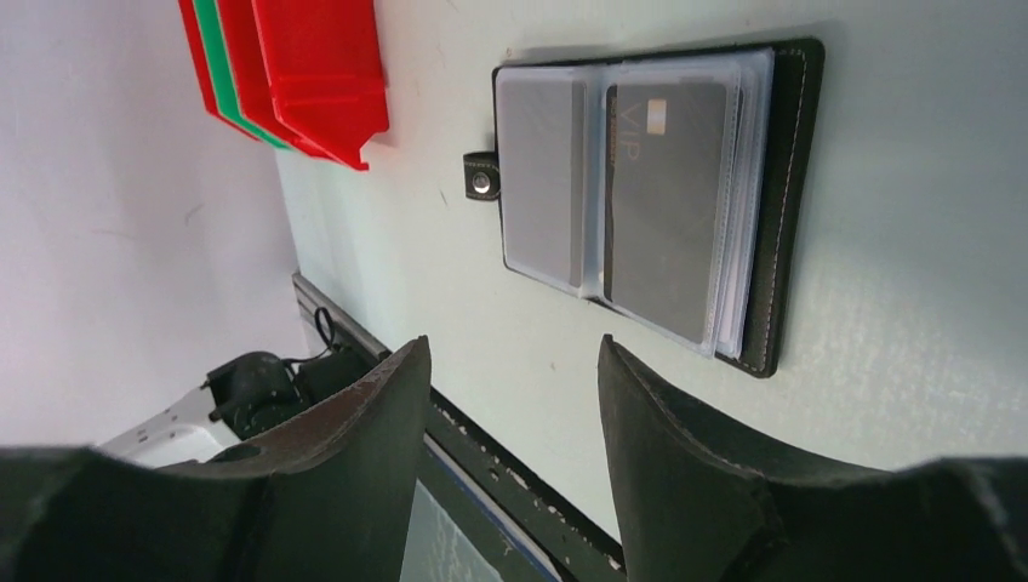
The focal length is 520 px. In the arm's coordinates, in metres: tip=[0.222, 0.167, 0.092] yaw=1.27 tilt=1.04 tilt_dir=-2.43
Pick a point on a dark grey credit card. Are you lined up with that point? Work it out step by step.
Dark grey credit card: at (666, 118)
Where the gripper would land if lowered vertically: (677, 293)
Gap right in the picture ≈ -0.012 m
Gap up in the picture ≈ 0.059 m
Picture right, in the arm's axes = (cos(yaw), sin(yaw)) = (cos(1.27), sin(1.27)) = (0.296, 0.955)
Picture up, in the arm's axes = (-sin(yaw), cos(yaw)) = (-0.955, 0.296)
Move = gap right · picture right + gap up · picture up = -0.012 · (0.296, 0.955) + 0.059 · (-0.955, 0.296) = (-0.060, 0.006) m
Goal = tip + move = (0.222, 0.167) + (-0.060, 0.006) = (0.162, 0.173) m
Distance to move = √((-0.060)² + 0.006²) = 0.060 m
Lined up (within 0.02 m)? 0.060 ≥ 0.02, so no
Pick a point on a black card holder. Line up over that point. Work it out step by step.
Black card holder: at (801, 51)
Where the gripper would land if lowered vertically: (677, 293)
Gap right in the picture ≈ 0.026 m
Gap up in the picture ≈ 0.079 m
Picture right, in the arm's axes = (cos(yaw), sin(yaw)) = (cos(1.27), sin(1.27)) = (0.296, 0.955)
Picture up, in the arm's axes = (-sin(yaw), cos(yaw)) = (-0.955, 0.296)
Move = gap right · picture right + gap up · picture up = 0.026 · (0.296, 0.955) + 0.079 · (-0.955, 0.296) = (-0.068, 0.048) m
Goal = tip + move = (0.222, 0.167) + (-0.068, 0.048) = (0.154, 0.215) m
Distance to move = √((-0.068)² + 0.048²) = 0.083 m
Lined up before moving (within 0.02 m)? 0.083 ≥ 0.02, so no
